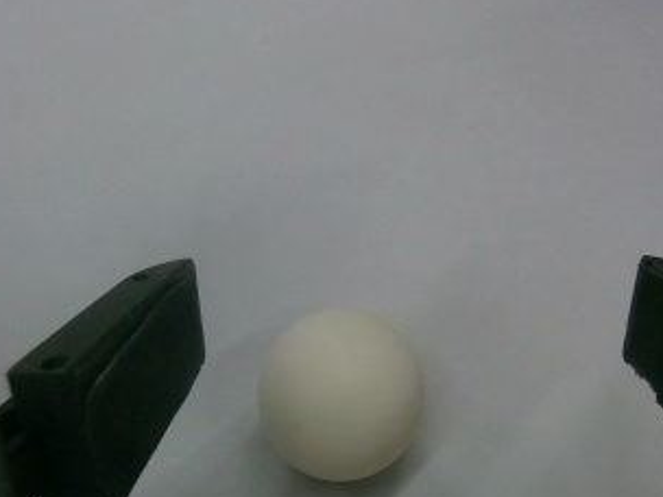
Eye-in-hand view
[request] camera to the cream-white ball near (341, 393) distance pls
(1) 38.2 centimeters
(2) 19.7 centimeters
(3) 5.2 centimeters
(4) 10.1 centimeters
[reply] 4
[request] What distance is pixel (504, 478) from the camera at?
(1) 27.4 centimeters
(2) 5.9 centimeters
(3) 59.2 centimeters
(4) 12.7 centimeters
[reply] 4
[request] What's the depth of pixel (585, 426) in this frame?
(1) 13.8 centimeters
(2) 28.1 centimeters
(3) 6.8 centimeters
[reply] 1
[request] Quick one: how much further out is pixel (256, 88) than pixel (417, 443)?
(1) 10.0 centimeters
(2) 18.1 centimeters
[reply] 1
[request] When you look at this picture and think about how far things are from the camera, which would you say is nearer, pixel (659, 70) or pixel (81, 55)?
(1) pixel (659, 70)
(2) pixel (81, 55)
[reply] 2
[request] Distance of pixel (583, 83) from the lens?
(1) 26.5 centimeters
(2) 45.0 centimeters
(3) 130.0 centimeters
(4) 76.5 centimeters
[reply] 1
